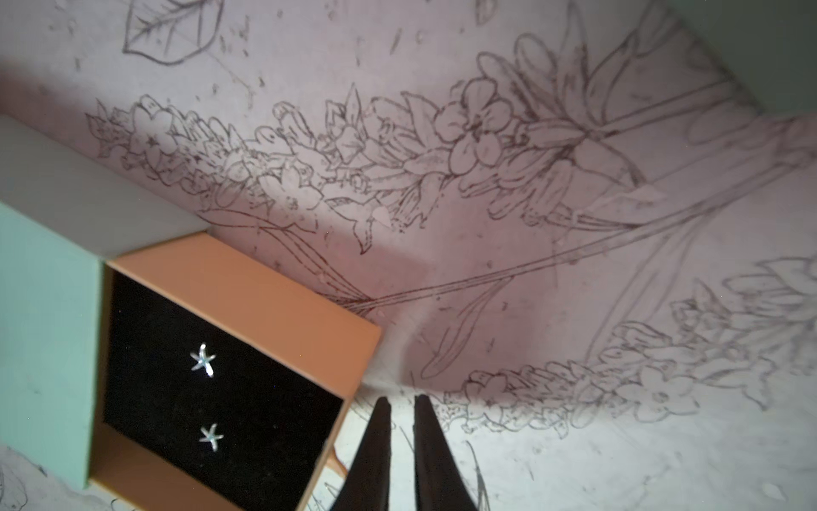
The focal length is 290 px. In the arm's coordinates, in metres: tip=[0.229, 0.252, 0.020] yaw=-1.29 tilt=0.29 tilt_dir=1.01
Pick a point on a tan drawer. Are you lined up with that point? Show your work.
Tan drawer: pixel (247, 283)
Where the gripper would land: (409, 387)
Offset right in the picture ≈ -0.049 m
Offset up in the picture ≈ 0.041 m
Picture right, in the arm's axes = (cos(yaw), sin(yaw)) = (cos(-1.29), sin(-1.29)) = (0.277, -0.961)
Picture up, in the arm's axes = (-sin(yaw), cos(yaw)) = (0.961, 0.277)
Move = offset right * picture right + offset up * picture up = -0.049 * (0.277, -0.961) + 0.041 * (0.961, 0.277) = (0.026, 0.058) m
New position = tip + move = (0.229, 0.252) + (0.026, 0.058) = (0.255, 0.310) m
Length of the move = sqrt(0.026^2 + 0.058^2) = 0.064 m
Lined up (within 0.02 m)? 0.064 >= 0.02, so no
